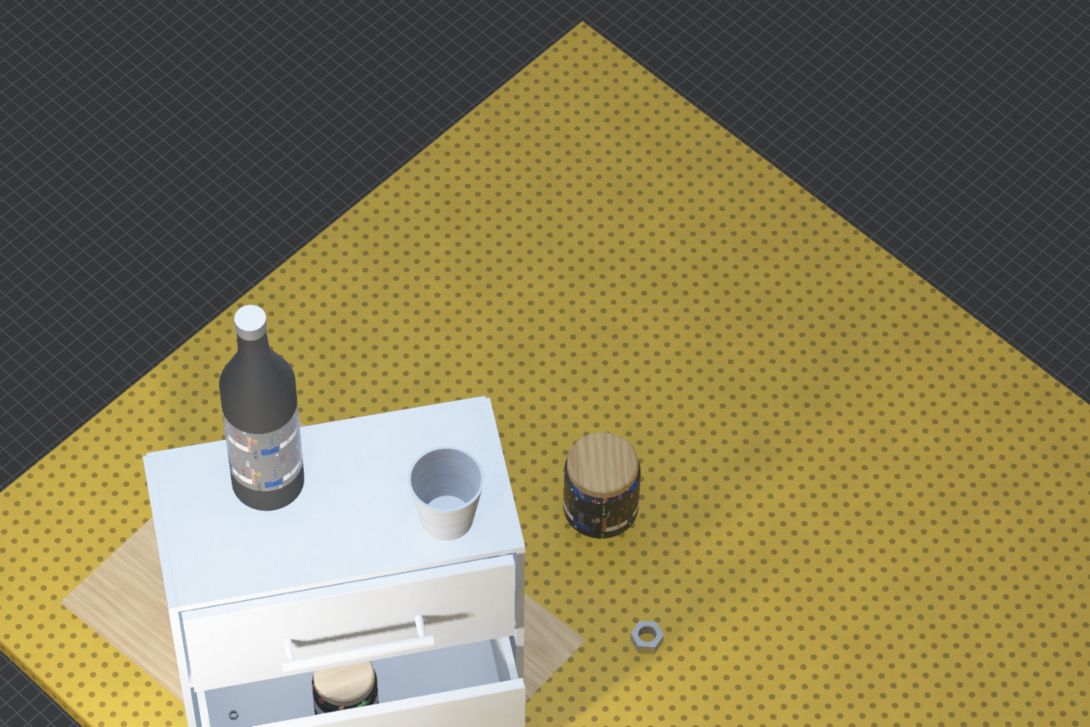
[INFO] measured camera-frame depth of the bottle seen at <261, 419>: 3.39 m.
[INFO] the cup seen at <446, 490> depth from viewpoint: 3.54 m.
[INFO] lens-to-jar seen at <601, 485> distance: 3.83 m.
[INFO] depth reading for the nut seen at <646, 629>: 3.84 m.
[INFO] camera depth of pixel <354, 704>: 3.67 m.
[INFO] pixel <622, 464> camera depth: 3.84 m.
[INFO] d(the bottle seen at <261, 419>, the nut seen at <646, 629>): 0.65 m.
